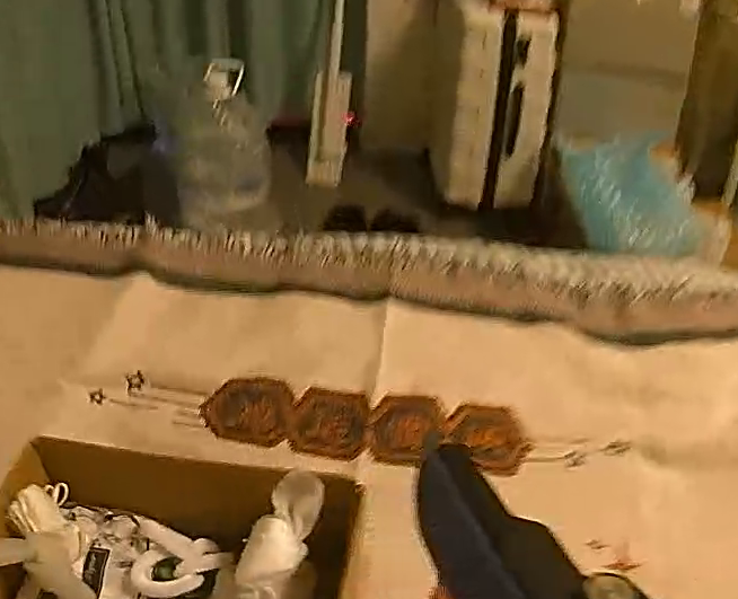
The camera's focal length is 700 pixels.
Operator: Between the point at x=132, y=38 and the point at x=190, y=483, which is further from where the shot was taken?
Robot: The point at x=132, y=38.
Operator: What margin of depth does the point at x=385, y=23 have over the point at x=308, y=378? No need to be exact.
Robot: 148 centimeters.
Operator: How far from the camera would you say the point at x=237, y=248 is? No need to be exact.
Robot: 70 centimeters.
